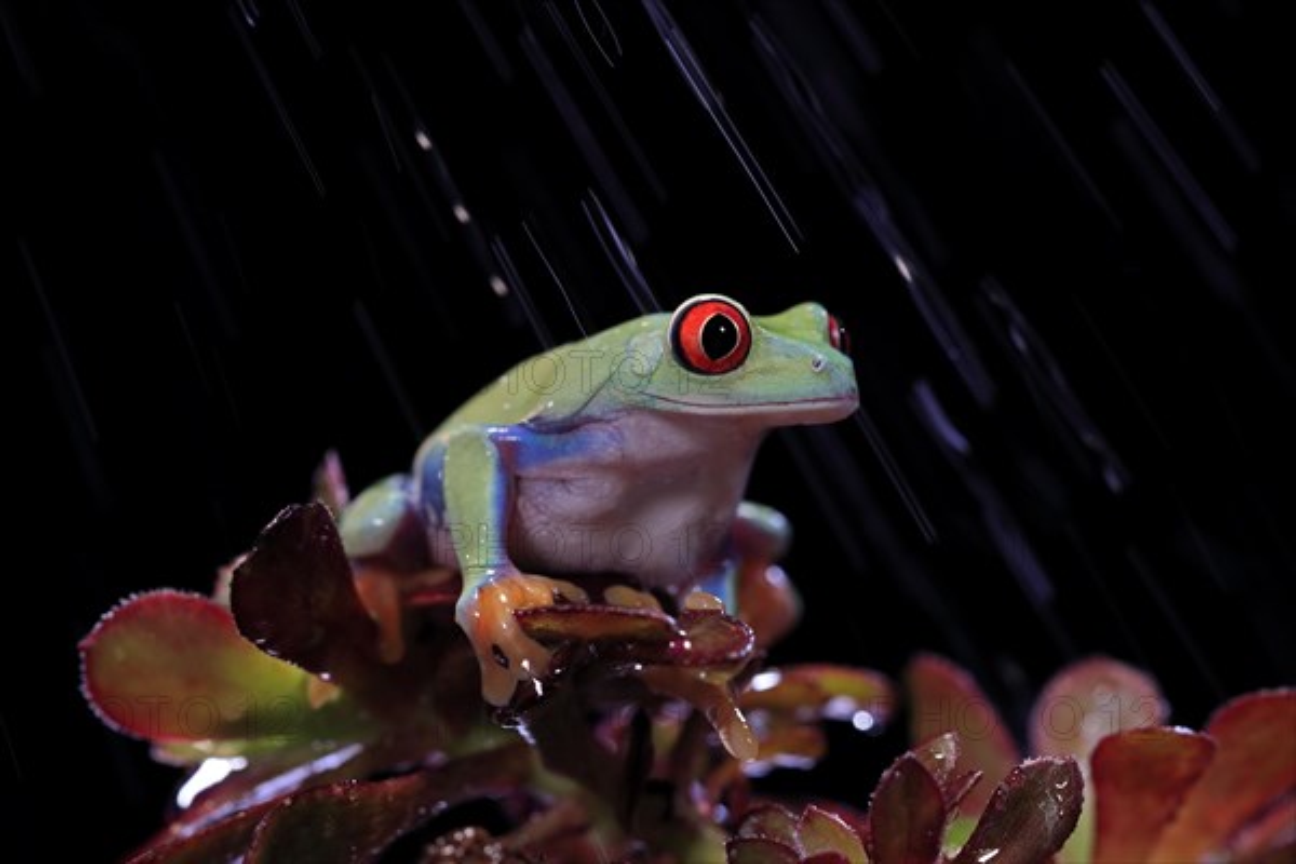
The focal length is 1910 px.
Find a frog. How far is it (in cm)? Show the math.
Position in the image: (608, 471)
Endpoints: (370, 592), (845, 338)
Size in pixels = √((845 - 370)² + (592 - 338)²) = 539 px
Real size ≈ 4.9 cm
Distance from the camera = focal length × real size / size in pixels = 1910 × 4.9 / 539 = 17.4 cm
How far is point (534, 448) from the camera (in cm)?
17.5
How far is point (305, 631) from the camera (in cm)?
16.4
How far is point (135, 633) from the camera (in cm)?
17.1
